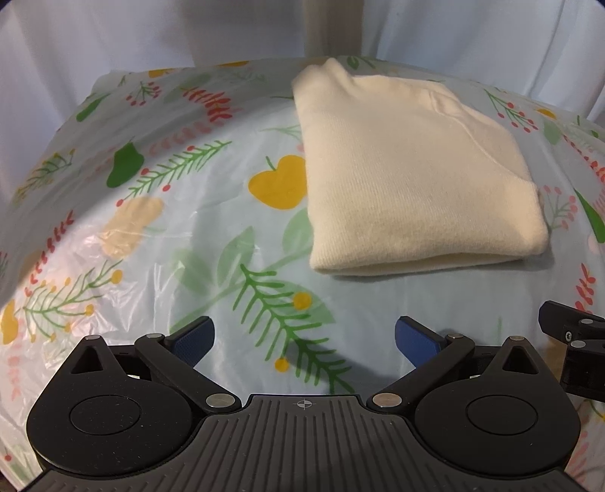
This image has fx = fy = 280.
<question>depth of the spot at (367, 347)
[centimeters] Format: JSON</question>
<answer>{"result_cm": 17.7}</answer>
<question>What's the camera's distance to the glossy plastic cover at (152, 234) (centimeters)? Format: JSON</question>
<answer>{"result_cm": 23.3}</answer>
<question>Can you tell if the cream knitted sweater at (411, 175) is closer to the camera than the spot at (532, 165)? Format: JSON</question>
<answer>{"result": true}</answer>
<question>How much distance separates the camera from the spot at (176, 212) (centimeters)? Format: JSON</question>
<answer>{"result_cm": 24.4}</answer>
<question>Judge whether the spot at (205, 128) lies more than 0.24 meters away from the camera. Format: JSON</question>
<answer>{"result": true}</answer>
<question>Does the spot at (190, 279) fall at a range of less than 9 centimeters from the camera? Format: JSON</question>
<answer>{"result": false}</answer>
